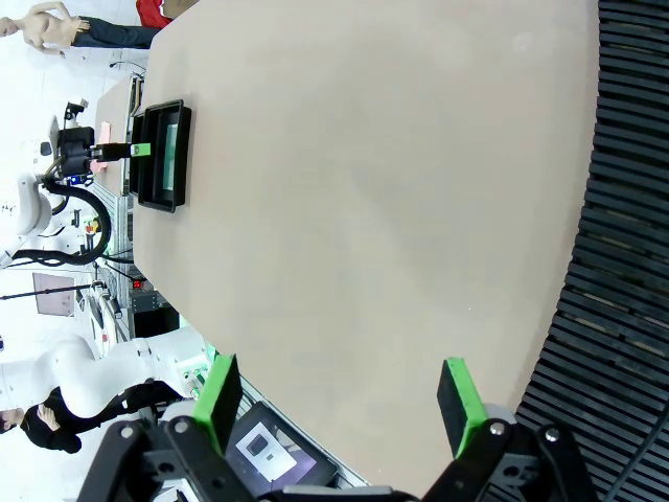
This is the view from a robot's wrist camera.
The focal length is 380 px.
**Question:** Range to the long black ribbed rack at (627, 208)? I need it in centimeters. A rough figure will do. Tell me briefly.
**Answer:** 15 centimeters or so.

**Question:** Find the depth of the surface at (232, 243). I need it in centimeters. A rough figure will do. Tell me briefly.
**Answer:** Depth: 49 centimeters.

**Question:** Distance from camera: which is greater, the surface at (23, 351) or the surface at (289, 474)? Answer in a sentence.
**Answer:** That's the surface at (23, 351).

**Question:** How far do you reckon the long black ribbed rack at (627, 208) is from the surface at (18, 301)? I need it in centimeters. A rough figure will do. Answer in a sentence.
**Answer:** They're about 332 centimeters apart.

**Question:** Could you estimate how far the surface at (437, 296) is from the camera? I need it in centimeters. A rough figure will do. Tell me briefly.
**Answer:** Roughly 27 centimeters from the viewpoint.

